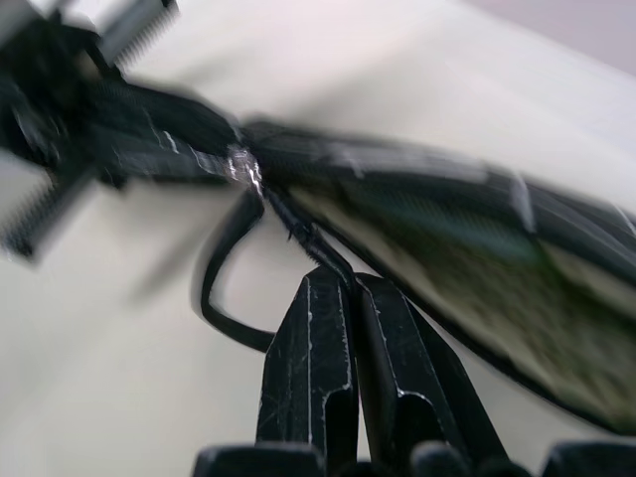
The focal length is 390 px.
### Who is nearer to the camera, the metal slider @ (243, 168) or point (432, 333)?
point (432, 333)

### How much distance separates the camera from point (137, 142)?
4.9 inches

### Measure how far point (137, 142) and the metal slider @ (243, 168) are from each other.
1.7 inches

### Nearer to camera: point (214, 124), or point (469, 405)?
point (469, 405)

### Guess how far point (306, 232) is from the lens.
3.7 inches

### Looking at this photo, what's the depth of point (271, 374)?
2.5 inches

